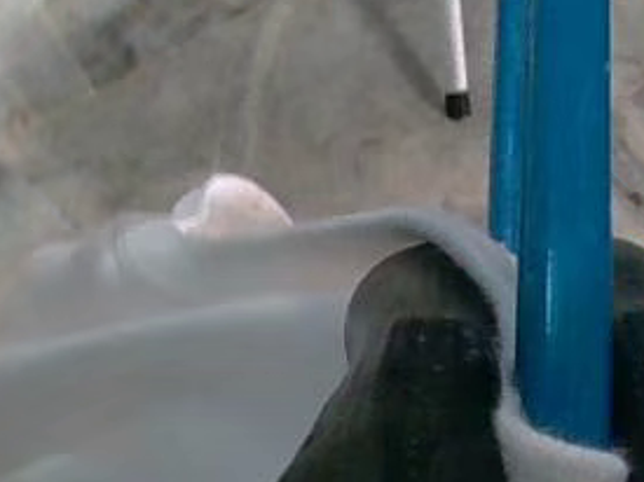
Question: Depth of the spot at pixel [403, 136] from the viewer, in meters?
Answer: 1.020 m, roughly.

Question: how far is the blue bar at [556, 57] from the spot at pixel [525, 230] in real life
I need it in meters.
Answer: Around 0.015 m, point to point.

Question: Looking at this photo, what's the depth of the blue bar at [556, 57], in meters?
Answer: Close to 0.075 m.

